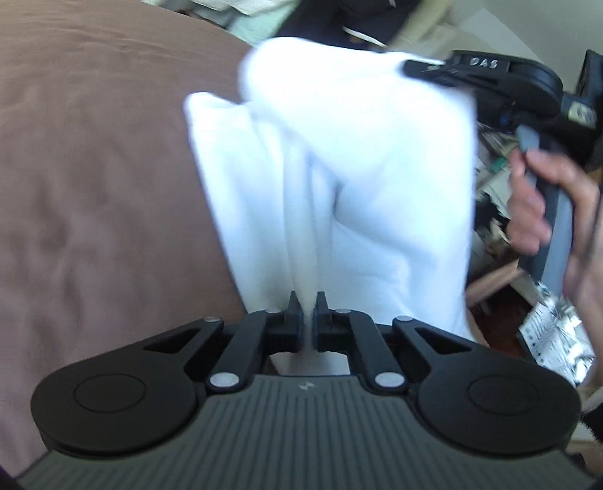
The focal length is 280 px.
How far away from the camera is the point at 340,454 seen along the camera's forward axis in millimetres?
42

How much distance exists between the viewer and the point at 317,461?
40 millimetres

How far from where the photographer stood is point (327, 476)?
3.7 centimetres

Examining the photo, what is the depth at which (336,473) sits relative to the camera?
0.124ft

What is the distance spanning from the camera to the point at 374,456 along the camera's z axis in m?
0.041

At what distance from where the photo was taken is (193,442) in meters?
0.043

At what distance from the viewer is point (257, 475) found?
0.121ft
